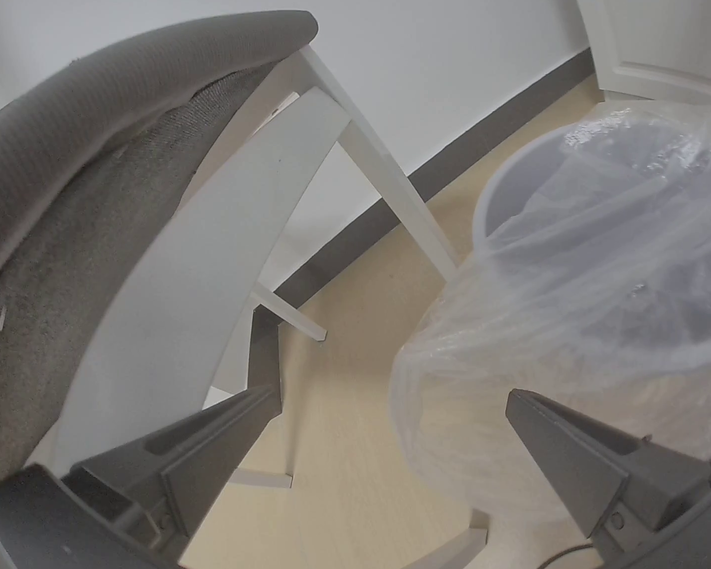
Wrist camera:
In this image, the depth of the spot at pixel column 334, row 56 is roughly 408 mm.
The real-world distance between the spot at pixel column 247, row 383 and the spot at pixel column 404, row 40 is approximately 832 mm.
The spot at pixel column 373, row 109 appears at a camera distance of 491 mm.
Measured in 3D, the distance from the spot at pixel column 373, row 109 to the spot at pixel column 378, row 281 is 394 mm.
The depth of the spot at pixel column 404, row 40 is 401 mm.
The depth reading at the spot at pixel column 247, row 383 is 562 mm.
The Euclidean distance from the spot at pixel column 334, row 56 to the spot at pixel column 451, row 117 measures 309 mm.
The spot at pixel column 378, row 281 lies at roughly 610 mm from the camera.
